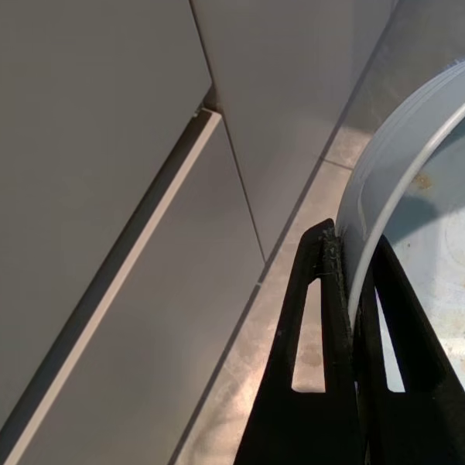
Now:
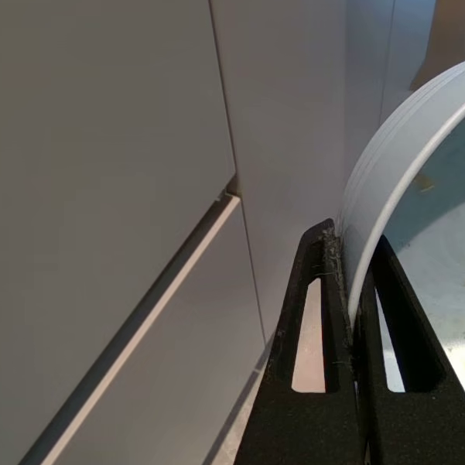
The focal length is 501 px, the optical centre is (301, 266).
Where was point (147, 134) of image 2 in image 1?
[66, 65]
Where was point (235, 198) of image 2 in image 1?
[215, 114]
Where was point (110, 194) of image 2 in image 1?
[23, 160]
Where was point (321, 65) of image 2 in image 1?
out of view
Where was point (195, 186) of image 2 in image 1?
[154, 118]
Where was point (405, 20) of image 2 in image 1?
out of view
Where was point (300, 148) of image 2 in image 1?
[297, 36]
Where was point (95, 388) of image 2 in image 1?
[56, 377]
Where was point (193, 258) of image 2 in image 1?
[164, 203]
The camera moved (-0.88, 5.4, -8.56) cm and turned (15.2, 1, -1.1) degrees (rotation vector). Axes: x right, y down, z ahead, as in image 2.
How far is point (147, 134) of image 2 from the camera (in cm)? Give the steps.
Same point in image 1: (66, 65)
Lens distortion: small
With the camera's turn undone = (66, 65) rotated by (-15.2, -1, 1.1) degrees = (74, 202)
Parallax in x = 74 - 147 = -73 px
Pixels from centre = 74 - 301 = -227 px
Depth = (focal length · move right - pixels from centre · move ahead) / parallax = (501 · (-0.88) - (-227) · (-8.56)) / (-73) = (-440.88 - 1943.12) / (-73) = -2384 / (-73) = 32.7 cm
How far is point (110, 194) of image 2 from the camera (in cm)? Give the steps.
Same point in image 1: (23, 160)
Lens distortion: small
With the camera's turn undone = (23, 160) rotated by (-15.2, -1, 1.1) degrees = (18, 289)
Parallax in y = 289 - 194 = 95 px
Pixels from centre = 289 - 266 = 23 px
Depth = (focal length · move down - pixels from centre · move ahead) / parallax = (501 · 5.4 - 23 · (-8.56)) / 95 = (2705.4 - (-196.88)) / 95 = 2902.28 / 95 = 30.6 cm
